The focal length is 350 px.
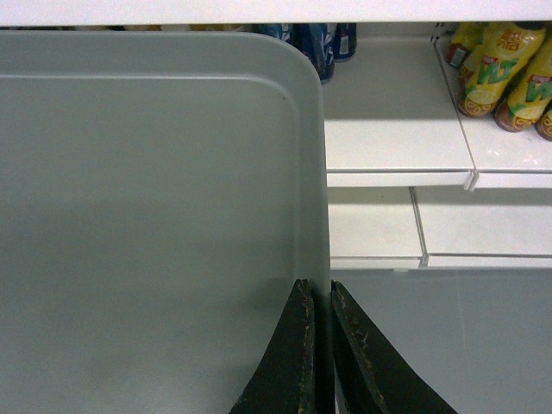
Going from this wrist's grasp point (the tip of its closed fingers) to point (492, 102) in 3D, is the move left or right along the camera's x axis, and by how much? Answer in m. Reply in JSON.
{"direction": "right", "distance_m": 0.359}

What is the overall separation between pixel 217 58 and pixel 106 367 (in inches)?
4.69

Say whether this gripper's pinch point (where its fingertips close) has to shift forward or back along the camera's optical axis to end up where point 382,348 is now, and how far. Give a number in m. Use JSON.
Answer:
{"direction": "back", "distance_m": 0.031}

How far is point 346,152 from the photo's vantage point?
0.614 meters

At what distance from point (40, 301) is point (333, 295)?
0.092 meters

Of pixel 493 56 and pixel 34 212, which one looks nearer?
pixel 34 212

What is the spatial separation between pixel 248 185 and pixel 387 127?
1.878 feet

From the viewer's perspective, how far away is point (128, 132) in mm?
139

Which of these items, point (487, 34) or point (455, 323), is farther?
point (455, 323)

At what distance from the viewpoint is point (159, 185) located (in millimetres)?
129

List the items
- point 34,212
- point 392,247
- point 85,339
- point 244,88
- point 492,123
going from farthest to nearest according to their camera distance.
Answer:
point 392,247 → point 492,123 → point 244,88 → point 34,212 → point 85,339

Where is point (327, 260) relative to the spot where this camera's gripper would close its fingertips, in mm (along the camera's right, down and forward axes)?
(3, -10, -7)

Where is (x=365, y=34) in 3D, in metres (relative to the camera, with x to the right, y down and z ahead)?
(0.178, -0.389, 0.749)

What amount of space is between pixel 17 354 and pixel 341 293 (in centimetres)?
9.7

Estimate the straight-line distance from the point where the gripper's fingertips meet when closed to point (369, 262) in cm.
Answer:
73.5

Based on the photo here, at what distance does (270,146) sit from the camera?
0.137 m

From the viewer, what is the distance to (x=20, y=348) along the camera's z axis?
4.01 inches

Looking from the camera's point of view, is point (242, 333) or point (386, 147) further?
point (386, 147)

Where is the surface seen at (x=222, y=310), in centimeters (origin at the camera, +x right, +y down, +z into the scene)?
(-1.9, 3.0, 10.7)

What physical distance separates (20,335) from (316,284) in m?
0.091

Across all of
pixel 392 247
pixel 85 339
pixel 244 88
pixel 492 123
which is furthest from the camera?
pixel 392 247

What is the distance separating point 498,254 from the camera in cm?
78.6

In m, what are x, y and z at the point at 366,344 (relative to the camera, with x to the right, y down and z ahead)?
(0.017, 0.028, 0.072)

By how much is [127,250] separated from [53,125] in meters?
0.069

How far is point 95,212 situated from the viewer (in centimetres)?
12.3

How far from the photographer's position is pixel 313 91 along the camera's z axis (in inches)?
4.82

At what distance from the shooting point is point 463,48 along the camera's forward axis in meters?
0.673
